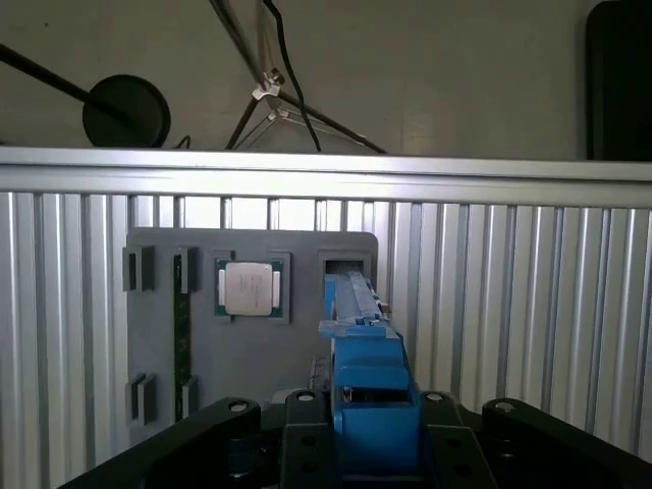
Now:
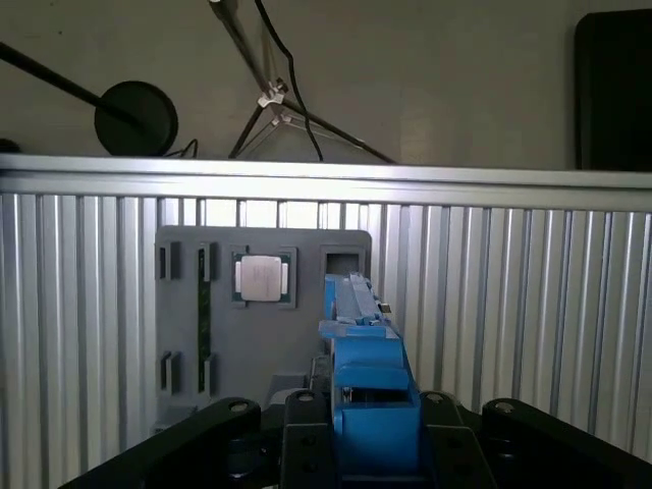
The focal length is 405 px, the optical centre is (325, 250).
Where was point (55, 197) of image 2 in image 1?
[9, 194]
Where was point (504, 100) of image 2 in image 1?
[512, 94]
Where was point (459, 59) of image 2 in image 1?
[465, 51]
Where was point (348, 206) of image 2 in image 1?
[351, 204]
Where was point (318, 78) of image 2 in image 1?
[317, 72]
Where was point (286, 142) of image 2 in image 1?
[284, 138]
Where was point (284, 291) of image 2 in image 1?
[276, 304]
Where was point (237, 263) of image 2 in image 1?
[221, 271]
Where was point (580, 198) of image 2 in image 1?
[619, 194]
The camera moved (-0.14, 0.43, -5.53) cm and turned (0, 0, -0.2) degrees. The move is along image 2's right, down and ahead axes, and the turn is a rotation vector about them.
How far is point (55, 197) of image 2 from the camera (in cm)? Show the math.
Match in image 1: (9, 194)
Lens distortion: small
Without the rotation = (9, 194) rotated by (0, 0, 0.2) degrees = (9, 193)
Shift in x = 9 − 55 = -46 px
Pixels from centre = 9 − 325 = -316 px
Depth = (focal length × move right − pixels from centre × move ahead) ÷ shift = (405 × (-0.14) − (-316) × (-5.53)) ÷ (-46) = (-56.7 − 1747.48) ÷ (-46) = -1804.18 ÷ (-46) = 39.2 cm
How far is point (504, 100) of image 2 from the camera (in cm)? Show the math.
Match in image 1: (512, 94)
Lens distortion: small
Without the rotation = (512, 94) rotated by (0, 0, 0.2) degrees = (513, 95)
Shift in x = 513 − 504 = 9 px, too small to triangulate
Estimated depth ≈ 120.2 cm
